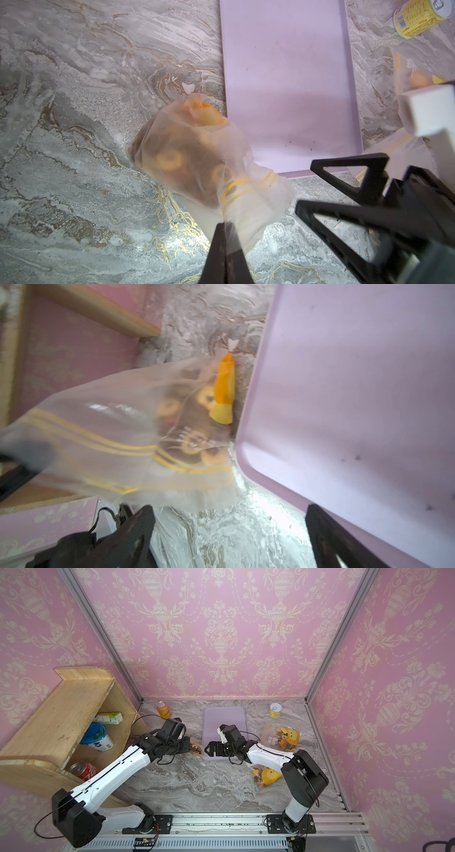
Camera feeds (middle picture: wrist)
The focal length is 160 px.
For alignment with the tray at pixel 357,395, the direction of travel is right.
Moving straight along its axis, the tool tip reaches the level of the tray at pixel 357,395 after 7 centimeters.
